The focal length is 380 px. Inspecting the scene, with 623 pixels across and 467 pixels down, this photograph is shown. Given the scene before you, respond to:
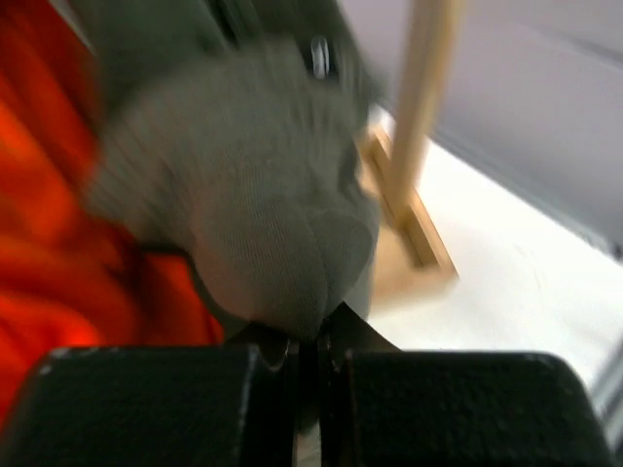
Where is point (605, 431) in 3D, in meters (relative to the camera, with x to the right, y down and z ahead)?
(0.283, 0.190, 0.351)

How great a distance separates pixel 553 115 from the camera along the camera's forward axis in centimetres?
46.0

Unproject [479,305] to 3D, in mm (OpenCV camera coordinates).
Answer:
(193, 82, 422)

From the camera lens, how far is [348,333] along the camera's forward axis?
8.6cm

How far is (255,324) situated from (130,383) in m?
0.062

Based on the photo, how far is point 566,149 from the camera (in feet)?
1.544

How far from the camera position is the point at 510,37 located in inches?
17.67

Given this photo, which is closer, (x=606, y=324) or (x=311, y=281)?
(x=311, y=281)

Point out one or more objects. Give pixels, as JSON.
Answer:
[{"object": "olive shorts", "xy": [262, 224]}]

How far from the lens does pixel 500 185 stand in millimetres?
510

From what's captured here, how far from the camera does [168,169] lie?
0.143 meters

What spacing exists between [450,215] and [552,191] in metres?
0.159

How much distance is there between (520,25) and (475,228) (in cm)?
24.1

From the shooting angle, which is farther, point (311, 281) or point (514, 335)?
point (514, 335)

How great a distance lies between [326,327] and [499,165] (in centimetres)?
55.1

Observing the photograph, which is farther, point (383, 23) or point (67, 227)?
point (383, 23)

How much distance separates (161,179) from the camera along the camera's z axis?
0.476 feet

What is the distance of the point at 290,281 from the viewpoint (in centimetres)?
9.7
